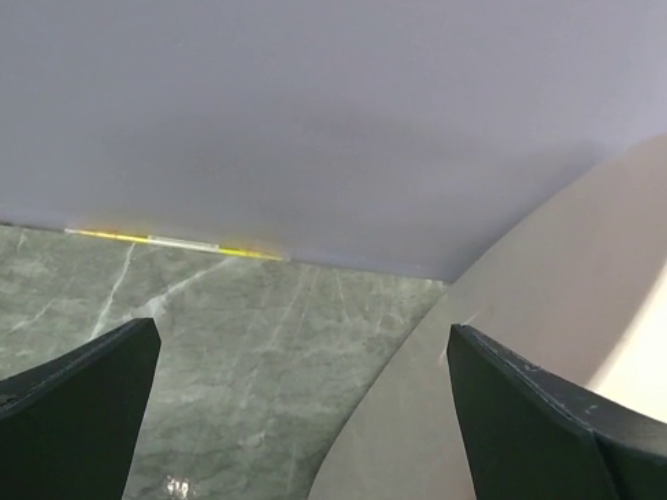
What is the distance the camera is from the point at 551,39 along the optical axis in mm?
215

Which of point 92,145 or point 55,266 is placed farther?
point 55,266

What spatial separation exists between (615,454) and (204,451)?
28.9cm

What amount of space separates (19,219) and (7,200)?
1.4cm

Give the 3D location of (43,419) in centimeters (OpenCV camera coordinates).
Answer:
(-4.9, 2.9, 8.8)

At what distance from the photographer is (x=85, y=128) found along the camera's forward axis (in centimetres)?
26.7

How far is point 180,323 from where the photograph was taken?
1.111 ft

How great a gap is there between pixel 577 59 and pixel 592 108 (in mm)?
36

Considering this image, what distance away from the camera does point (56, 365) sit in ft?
0.34

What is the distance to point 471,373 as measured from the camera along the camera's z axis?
0.13 meters

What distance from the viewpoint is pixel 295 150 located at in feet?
0.94

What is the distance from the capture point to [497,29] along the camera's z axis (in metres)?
0.21

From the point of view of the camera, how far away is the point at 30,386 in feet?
0.30

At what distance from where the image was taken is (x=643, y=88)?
0.24 metres

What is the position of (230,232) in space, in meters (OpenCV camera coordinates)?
(-0.069, -0.012, 0.362)

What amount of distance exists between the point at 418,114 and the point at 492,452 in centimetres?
18.2

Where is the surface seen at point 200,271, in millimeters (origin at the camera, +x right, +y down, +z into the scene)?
(-89, 15, 356)

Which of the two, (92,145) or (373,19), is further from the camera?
(92,145)

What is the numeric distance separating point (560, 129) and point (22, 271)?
0.31 metres

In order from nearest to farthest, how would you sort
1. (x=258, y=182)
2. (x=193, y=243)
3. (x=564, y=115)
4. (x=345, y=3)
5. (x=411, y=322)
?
1. (x=345, y=3)
2. (x=564, y=115)
3. (x=258, y=182)
4. (x=193, y=243)
5. (x=411, y=322)

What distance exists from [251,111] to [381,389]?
189 mm

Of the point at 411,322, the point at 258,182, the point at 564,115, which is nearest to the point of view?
the point at 564,115

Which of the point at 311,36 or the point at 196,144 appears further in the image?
the point at 196,144
